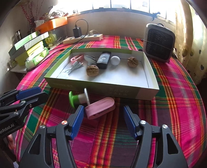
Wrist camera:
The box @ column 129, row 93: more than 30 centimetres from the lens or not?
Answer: No.
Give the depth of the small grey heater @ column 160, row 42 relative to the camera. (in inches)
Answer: 7.1 inches.
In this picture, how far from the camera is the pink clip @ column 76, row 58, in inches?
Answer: 9.1 inches.
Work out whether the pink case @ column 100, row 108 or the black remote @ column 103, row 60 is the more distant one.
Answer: The black remote.
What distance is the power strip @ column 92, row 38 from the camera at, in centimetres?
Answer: 37.5 centimetres.
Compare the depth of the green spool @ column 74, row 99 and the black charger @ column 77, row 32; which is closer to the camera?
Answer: The green spool.
